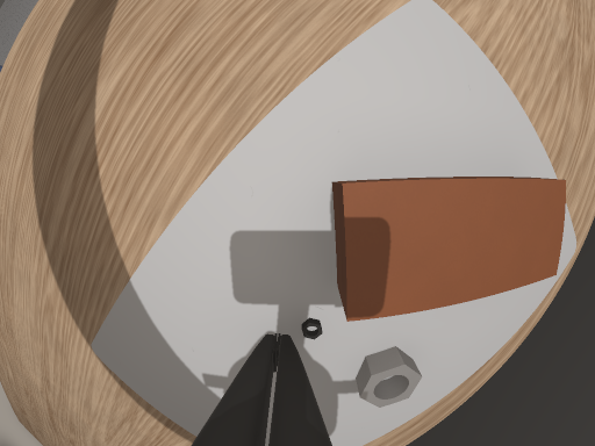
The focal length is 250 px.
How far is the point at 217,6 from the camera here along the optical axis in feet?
0.320

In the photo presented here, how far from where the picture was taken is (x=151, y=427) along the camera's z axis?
15.7 cm

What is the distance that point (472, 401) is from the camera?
0.356 meters

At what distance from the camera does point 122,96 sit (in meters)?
0.108

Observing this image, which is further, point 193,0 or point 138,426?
point 138,426

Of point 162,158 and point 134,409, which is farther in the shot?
point 134,409

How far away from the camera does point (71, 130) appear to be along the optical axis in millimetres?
112

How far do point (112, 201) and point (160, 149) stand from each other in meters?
0.045

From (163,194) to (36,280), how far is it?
17.6 cm

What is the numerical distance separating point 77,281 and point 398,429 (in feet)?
0.883

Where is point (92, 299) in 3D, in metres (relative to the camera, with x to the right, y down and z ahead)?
(-0.145, 0.054, 0.132)

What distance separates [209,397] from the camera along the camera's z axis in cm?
14.0

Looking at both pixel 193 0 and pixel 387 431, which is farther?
pixel 387 431

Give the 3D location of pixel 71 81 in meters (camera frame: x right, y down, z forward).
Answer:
(-0.156, -0.098, 0.105)

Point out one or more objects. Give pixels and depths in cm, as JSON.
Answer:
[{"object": "nut", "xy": [312, 332], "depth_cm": 12.4}, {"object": "block", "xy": [443, 239], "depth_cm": 8.1}]

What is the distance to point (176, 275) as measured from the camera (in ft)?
0.405

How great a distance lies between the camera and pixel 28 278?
135 mm

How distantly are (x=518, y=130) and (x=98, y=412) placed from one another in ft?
1.478
